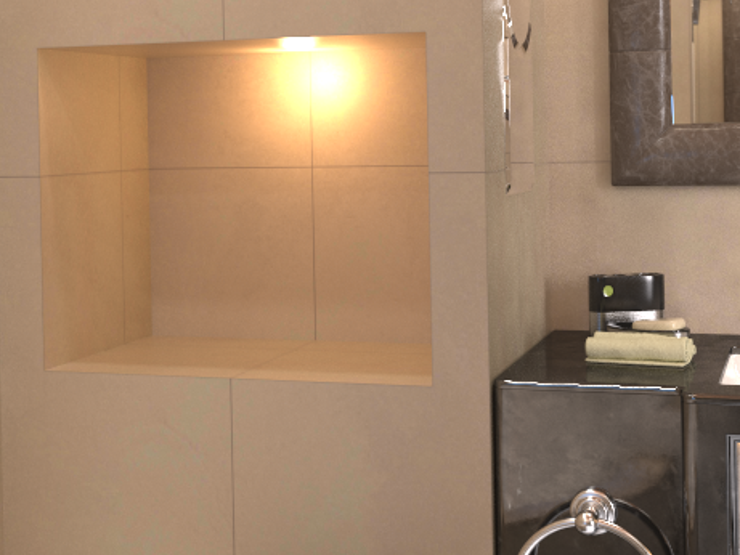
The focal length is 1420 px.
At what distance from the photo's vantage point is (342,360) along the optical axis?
7.27 feet

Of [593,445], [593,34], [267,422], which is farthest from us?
[593,34]

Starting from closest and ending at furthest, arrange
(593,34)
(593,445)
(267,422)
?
1. (593,445)
2. (267,422)
3. (593,34)

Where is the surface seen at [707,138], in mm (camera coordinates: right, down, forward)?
(539, -223, 2288)

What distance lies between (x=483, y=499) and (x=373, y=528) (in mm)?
166

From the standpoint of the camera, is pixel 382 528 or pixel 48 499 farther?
pixel 48 499

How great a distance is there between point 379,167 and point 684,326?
21.9 inches

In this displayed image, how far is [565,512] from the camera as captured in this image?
6.39 feet

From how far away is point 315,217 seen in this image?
240 cm

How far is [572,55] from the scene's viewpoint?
7.78 ft

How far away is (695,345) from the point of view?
7.31ft

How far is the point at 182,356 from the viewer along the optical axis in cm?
227

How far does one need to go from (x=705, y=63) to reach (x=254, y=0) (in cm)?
77

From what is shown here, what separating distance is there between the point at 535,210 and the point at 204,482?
0.67 m

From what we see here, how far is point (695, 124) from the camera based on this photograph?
2.31 m

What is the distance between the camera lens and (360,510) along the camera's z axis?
203 cm

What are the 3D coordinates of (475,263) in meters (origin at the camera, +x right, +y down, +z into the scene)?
(0.14, -0.02, 1.95)

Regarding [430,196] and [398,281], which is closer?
[430,196]

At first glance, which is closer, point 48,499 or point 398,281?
point 48,499

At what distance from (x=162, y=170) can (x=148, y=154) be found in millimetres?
39

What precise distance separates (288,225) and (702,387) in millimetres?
817

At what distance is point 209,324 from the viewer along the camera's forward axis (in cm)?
248

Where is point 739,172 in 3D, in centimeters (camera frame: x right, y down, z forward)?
(59, -17, 228)
